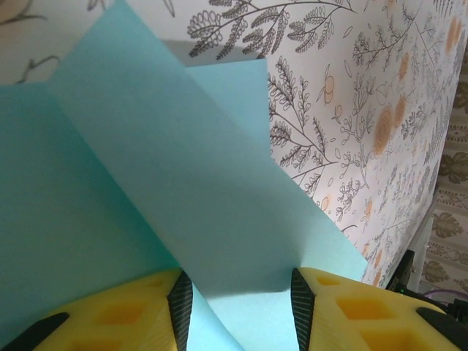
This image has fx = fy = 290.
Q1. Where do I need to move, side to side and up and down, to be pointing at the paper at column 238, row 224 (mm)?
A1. left by 1 / up by 21

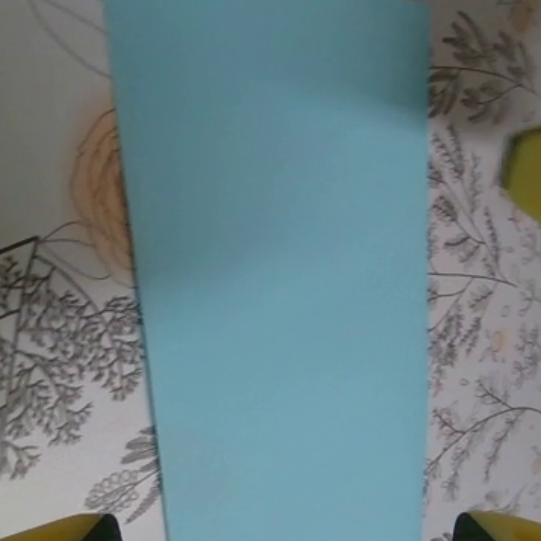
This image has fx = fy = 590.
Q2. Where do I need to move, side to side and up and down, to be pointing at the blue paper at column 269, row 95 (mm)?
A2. left by 4 / up by 59

